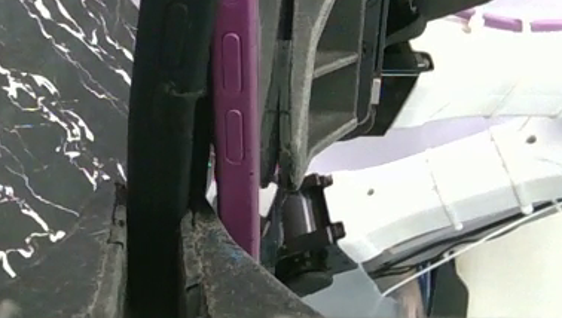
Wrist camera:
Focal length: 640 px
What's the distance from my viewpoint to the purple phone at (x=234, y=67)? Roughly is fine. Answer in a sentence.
Measured from the camera, the purple phone at (x=234, y=67) is 12cm away.
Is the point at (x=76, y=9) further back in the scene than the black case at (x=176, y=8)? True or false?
true
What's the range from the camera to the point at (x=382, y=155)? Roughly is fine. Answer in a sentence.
The z-distance from the camera to the point at (x=382, y=155) is 86cm.
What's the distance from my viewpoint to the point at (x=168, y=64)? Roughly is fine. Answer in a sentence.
The distance between the lens and the point at (x=168, y=64) is 10cm.
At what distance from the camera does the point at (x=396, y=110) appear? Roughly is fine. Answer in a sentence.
The camera's distance to the point at (x=396, y=110) comes out to 37cm.
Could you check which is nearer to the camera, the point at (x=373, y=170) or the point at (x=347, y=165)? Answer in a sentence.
Between the point at (x=373, y=170) and the point at (x=347, y=165), the lens is nearest to the point at (x=373, y=170).
